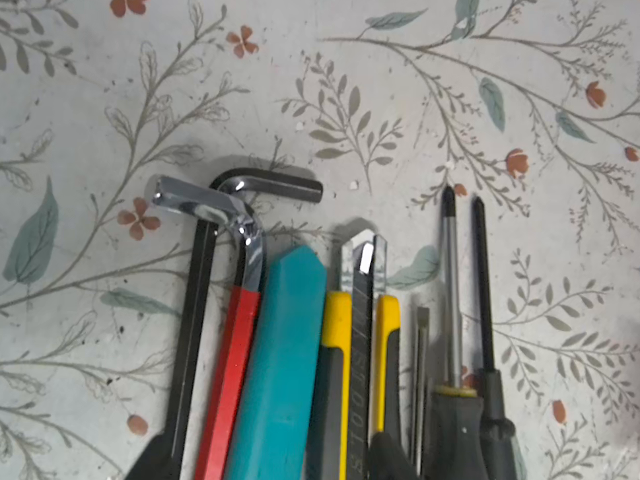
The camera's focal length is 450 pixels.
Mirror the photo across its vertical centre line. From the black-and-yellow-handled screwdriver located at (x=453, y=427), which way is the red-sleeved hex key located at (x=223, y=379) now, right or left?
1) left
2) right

2) right

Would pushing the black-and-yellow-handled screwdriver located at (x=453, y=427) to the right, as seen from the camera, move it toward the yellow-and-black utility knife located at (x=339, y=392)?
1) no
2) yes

1) no

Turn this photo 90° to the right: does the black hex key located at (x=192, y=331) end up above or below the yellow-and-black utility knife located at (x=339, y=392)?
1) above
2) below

1) above

